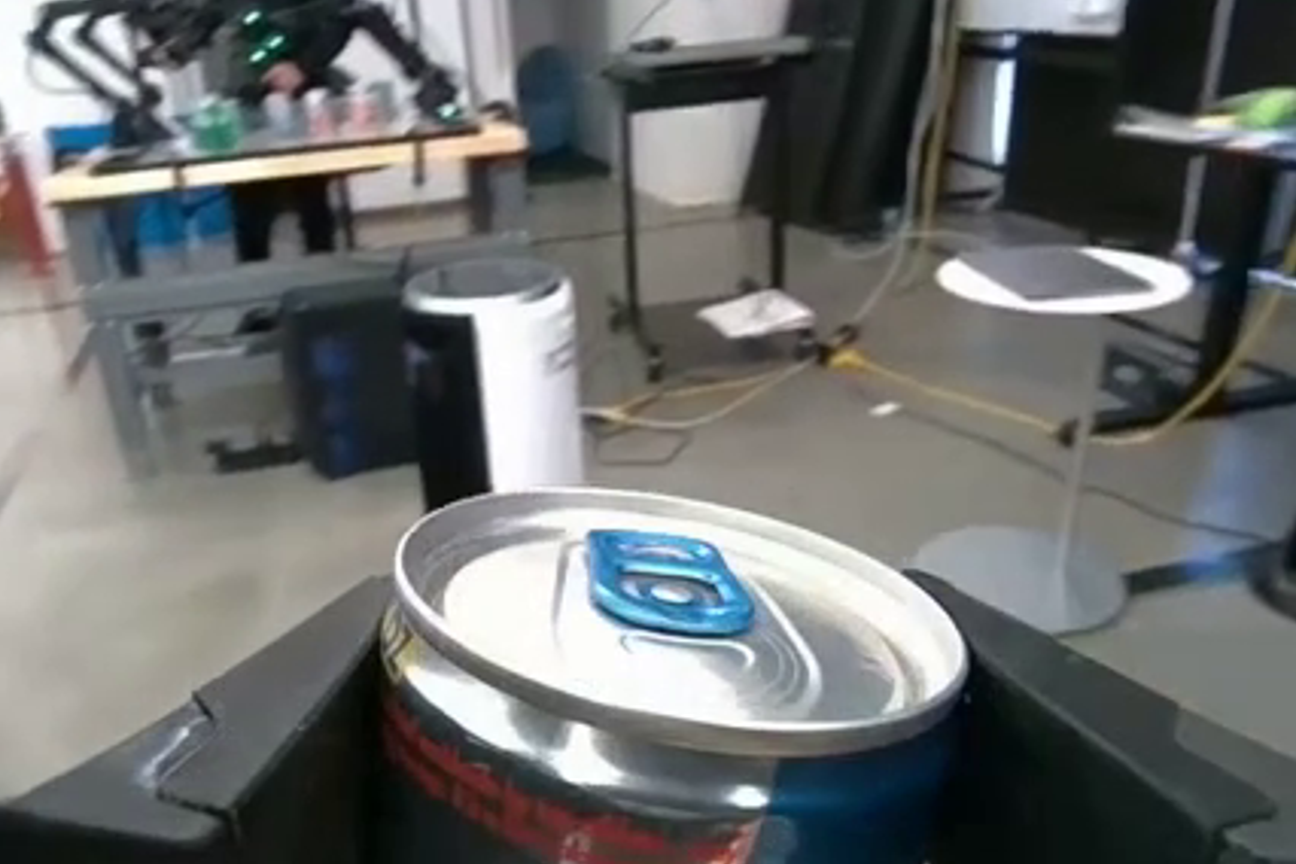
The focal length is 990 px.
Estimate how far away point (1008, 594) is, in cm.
199.9
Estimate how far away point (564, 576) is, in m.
0.097
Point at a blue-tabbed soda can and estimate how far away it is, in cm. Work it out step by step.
Location: (676, 679)
Edges: (384, 742), (950, 742)
Span in the image = 950 − 384 = 566 px
Real span ≈ 4.8 cm
Depth = focal length × real span ÷ span in the image = 990 × 4.8 ÷ 566 = 8.4 cm
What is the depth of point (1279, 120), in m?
2.316
